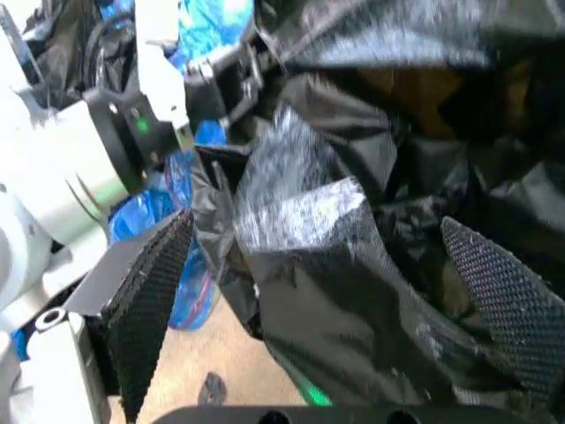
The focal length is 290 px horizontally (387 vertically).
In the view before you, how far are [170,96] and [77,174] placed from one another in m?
0.080

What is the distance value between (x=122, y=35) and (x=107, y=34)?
0.098 meters

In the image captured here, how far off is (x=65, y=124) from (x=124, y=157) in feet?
0.136

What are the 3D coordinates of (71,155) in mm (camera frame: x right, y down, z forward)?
(-150, -32, 205)

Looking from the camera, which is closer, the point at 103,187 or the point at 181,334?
the point at 103,187

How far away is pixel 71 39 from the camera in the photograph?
0.815m

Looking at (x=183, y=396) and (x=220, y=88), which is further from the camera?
(x=183, y=396)

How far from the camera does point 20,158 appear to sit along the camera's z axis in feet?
0.644

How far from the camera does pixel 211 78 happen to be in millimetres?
230

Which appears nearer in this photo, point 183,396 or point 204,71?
point 204,71

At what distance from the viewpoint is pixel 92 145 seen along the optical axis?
20.8 cm

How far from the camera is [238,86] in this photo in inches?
9.92

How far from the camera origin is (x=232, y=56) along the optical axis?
9.47 inches

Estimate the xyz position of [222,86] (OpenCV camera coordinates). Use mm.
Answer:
(-47, -80, 239)

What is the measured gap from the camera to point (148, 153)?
231mm

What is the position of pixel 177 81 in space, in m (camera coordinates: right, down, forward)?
(-0.081, -0.079, 0.226)

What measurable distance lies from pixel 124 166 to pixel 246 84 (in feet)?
0.374

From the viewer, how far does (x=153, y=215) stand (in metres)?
0.656

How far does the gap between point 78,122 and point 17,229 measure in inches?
2.68

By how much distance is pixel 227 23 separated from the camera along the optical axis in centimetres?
60.6

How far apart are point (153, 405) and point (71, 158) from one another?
0.587m
